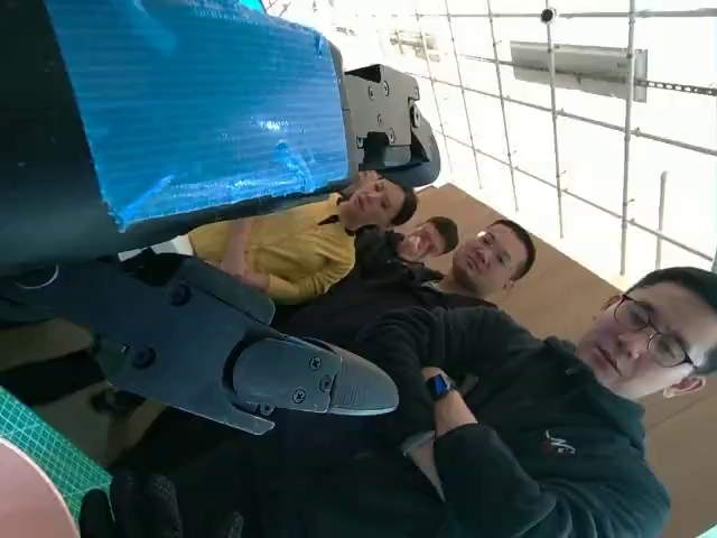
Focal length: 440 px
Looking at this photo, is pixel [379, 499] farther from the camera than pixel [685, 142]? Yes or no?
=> No
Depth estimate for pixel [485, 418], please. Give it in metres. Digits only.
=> 0.69
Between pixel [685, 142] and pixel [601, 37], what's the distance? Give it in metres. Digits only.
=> 0.82
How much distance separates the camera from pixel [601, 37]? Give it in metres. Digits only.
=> 2.68
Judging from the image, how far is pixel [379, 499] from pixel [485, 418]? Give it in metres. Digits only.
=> 0.21
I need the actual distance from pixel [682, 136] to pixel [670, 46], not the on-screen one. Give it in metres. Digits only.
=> 0.50
